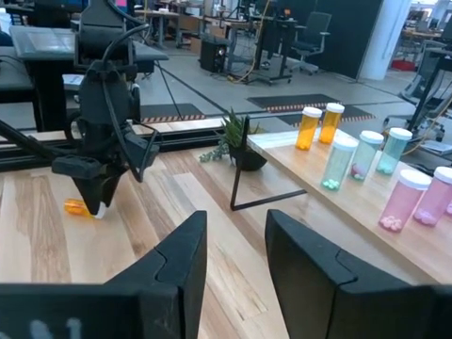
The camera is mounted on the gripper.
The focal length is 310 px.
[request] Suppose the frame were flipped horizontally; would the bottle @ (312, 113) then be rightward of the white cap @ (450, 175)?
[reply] yes
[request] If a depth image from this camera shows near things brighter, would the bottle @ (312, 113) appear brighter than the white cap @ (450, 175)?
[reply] no
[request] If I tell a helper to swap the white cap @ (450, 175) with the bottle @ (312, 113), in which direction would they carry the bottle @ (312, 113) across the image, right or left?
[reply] right
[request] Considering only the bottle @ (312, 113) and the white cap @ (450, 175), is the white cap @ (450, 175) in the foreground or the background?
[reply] the foreground
